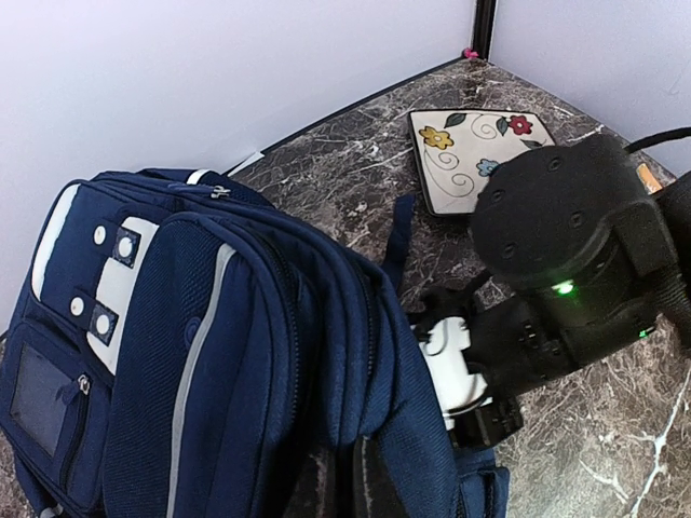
am i right that the point at [568, 452] is further from camera than the point at [281, 58]
Return JSON. Answer: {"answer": false}
How far is the point at [552, 295] from me, looking through this camera (centimetres)? Return JSON. Answer: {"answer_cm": 11.6}
Tell me the distance from the camera to the point at [547, 162]. [centimetres] Return JSON. Answer: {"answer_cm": 12.2}
What's the z-distance of the point at [266, 175] from the camera (centimetres)? Return JSON. Answer: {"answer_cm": 47.9}
Out of the point at [352, 89] and the point at [593, 297], which one is the farther away? Return JSON. Answer: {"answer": "point at [352, 89]"}
